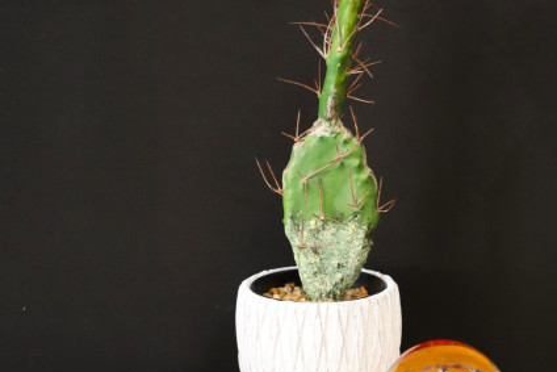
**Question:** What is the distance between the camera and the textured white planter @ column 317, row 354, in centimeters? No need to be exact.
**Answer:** approximately 110 cm

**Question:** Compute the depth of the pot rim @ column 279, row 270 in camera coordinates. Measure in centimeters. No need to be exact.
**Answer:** approximately 120 cm

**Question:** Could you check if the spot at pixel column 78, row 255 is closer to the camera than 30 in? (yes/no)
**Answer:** no

